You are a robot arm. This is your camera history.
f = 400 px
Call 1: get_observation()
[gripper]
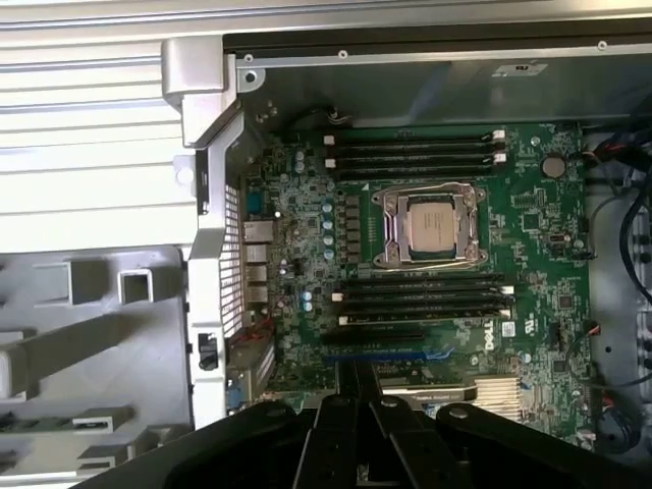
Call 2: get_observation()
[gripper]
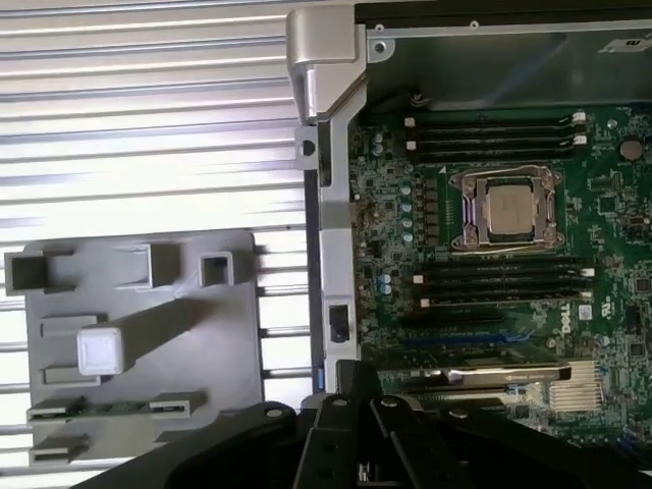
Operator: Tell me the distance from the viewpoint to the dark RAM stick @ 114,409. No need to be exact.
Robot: Approximately 36 cm.
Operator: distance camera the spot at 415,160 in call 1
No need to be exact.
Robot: Somewhere near 36 cm.
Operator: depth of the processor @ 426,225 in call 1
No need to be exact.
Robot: Somewhere near 35 cm.
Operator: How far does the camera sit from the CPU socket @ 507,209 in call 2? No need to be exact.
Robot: Depth: 35 cm.
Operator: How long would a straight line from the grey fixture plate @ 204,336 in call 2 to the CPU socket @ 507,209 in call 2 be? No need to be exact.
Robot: 30 cm
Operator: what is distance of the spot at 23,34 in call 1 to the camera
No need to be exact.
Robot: 38 cm or so.
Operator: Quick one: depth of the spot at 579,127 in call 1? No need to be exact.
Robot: Roughly 36 cm.
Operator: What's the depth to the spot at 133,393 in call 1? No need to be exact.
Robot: I'd say 38 cm.
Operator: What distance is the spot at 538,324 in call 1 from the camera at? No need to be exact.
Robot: The depth is 36 cm.
